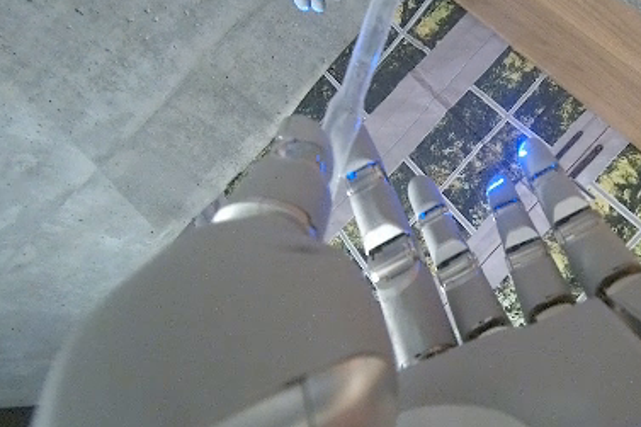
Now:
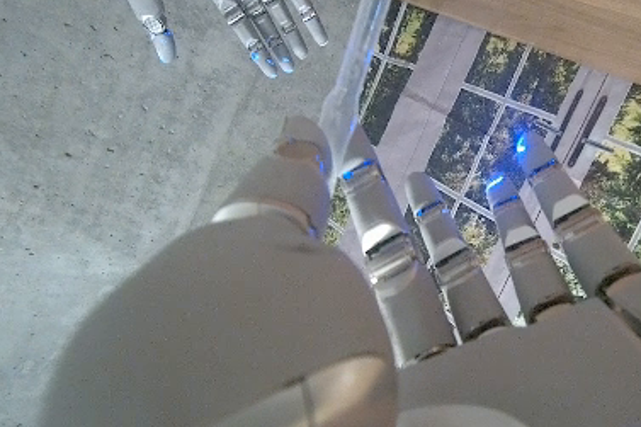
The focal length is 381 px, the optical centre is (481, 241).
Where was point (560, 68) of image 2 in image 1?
[567, 105]
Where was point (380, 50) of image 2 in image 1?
[400, 23]
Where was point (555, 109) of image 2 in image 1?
[552, 141]
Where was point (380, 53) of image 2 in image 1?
[399, 26]
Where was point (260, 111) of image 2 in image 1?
[259, 35]
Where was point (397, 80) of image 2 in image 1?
[407, 58]
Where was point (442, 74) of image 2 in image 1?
[455, 69]
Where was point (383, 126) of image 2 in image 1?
[382, 97]
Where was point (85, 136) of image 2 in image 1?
out of view
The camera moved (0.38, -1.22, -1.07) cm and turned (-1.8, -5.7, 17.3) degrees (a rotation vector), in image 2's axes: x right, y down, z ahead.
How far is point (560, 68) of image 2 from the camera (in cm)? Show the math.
Same point in image 1: (567, 105)
Lens distortion: small, but non-square pixels can throw off triangulation
Estimated depth ≈ 69.7 cm
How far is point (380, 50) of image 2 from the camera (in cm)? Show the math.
Same point in image 1: (400, 23)
Lens distortion: small, but non-square pixels can throw off triangulation
Estimated depth ≈ 93.8 cm
